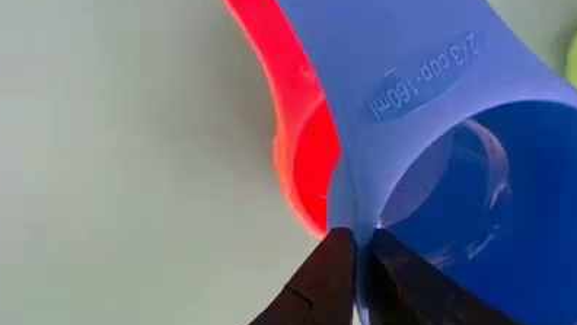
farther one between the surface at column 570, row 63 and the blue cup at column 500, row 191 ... The surface at column 570, row 63.
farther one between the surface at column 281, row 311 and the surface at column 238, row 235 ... The surface at column 238, row 235.
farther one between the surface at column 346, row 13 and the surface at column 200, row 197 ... The surface at column 200, row 197.
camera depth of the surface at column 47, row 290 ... 0.238m.
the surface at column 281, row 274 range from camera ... 0.265m.
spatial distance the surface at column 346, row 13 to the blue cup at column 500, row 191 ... 0.074m.
